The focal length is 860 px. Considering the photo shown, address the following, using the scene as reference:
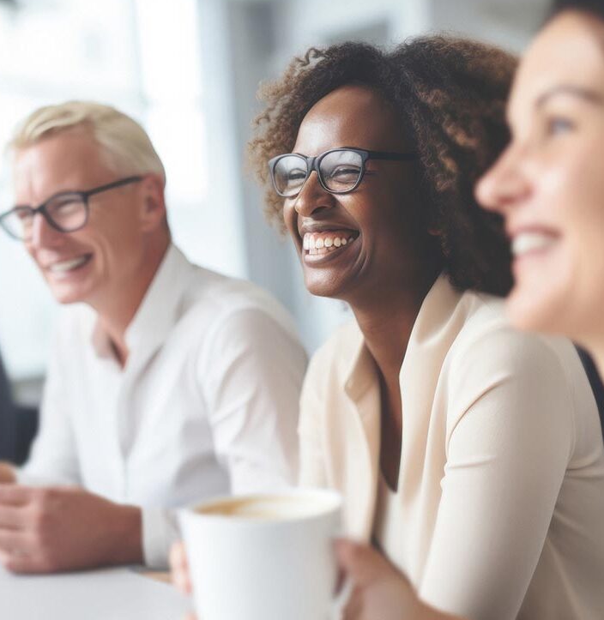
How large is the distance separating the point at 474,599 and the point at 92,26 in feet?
17.1

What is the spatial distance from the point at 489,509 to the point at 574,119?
1.56 ft

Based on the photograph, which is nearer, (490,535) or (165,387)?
(490,535)

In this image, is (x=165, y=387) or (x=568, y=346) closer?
(x=568, y=346)

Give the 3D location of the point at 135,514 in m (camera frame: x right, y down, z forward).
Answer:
(-0.27, 0.33, 1.36)

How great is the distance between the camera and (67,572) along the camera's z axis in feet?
4.20

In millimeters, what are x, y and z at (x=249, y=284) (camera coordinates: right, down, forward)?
(-109, -53, 1770)

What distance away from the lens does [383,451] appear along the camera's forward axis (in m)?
1.27

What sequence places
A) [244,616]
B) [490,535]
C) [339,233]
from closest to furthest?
[244,616]
[490,535]
[339,233]

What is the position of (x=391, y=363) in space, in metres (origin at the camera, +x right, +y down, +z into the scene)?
(0.13, 0.08, 1.26)

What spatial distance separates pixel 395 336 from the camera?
1228 mm

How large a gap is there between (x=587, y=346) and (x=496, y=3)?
6.28 meters

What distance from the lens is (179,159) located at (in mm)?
6039

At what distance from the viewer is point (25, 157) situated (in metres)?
1.72

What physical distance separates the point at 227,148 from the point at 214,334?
16.6 feet

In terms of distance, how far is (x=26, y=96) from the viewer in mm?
4980

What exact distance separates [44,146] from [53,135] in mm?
29

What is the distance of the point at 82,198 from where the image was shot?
1726 mm

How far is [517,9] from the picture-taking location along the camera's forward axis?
255 inches

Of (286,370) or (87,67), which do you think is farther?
(87,67)

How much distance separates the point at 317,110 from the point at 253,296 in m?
0.58

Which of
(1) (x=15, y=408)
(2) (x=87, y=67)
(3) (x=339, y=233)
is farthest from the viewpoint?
(2) (x=87, y=67)

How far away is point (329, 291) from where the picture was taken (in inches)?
46.0
